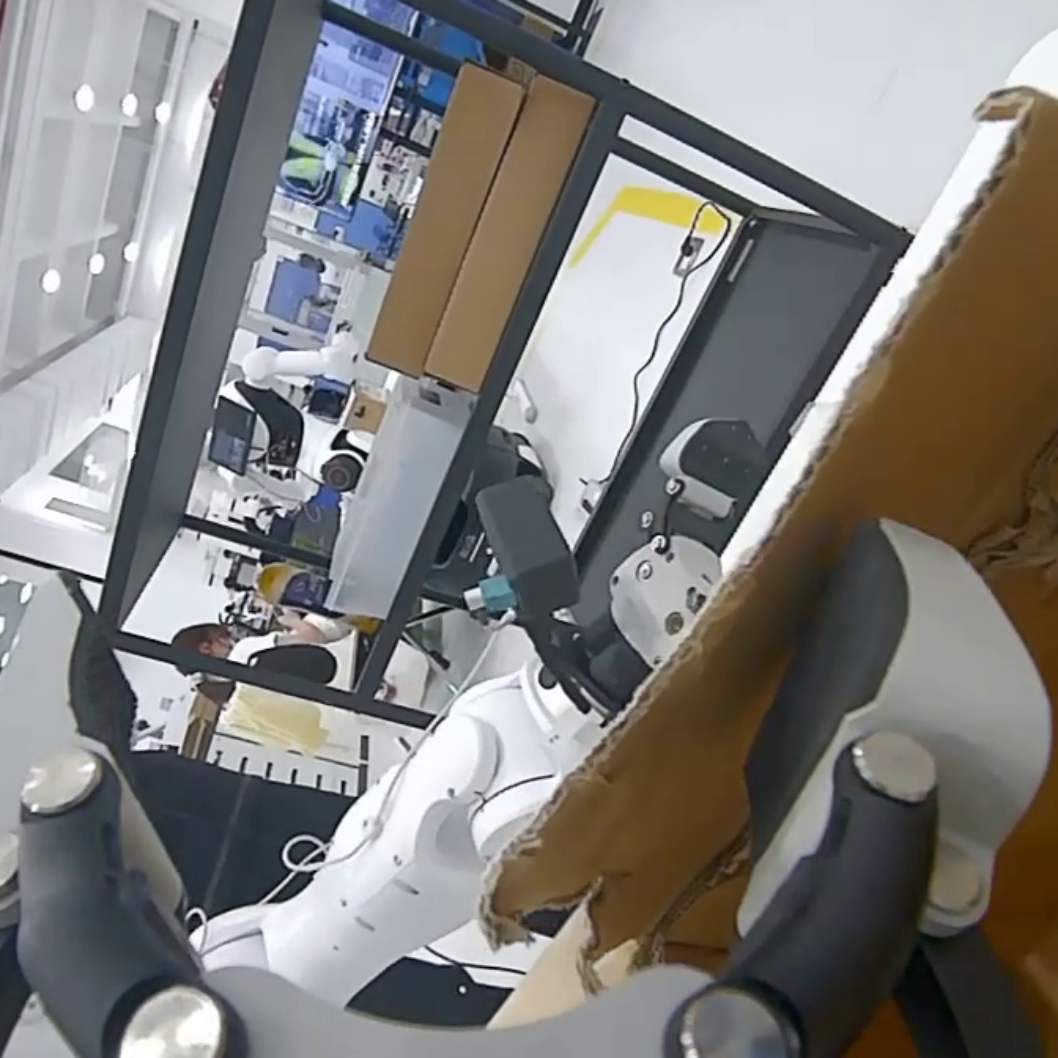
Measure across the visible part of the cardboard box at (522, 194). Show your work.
Actual span: about 30.7 cm
Opposite edges: (447, 381), (566, 86)
Span in pixels = sqrt((566 - 447)^2 + (381 - 86)^2) = 318 px
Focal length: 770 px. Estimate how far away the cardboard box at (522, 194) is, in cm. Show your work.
Depth = focal length * actual span / span in pixels = 770 * 30.7 / 318 = 74.3 cm
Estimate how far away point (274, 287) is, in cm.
419.3
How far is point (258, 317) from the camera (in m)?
4.21
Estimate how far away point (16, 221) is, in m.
4.85
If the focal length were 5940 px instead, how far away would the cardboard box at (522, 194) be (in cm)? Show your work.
Depth = focal length * actual span / span in pixels = 5940 * 30.7 / 318 = 573.5 cm
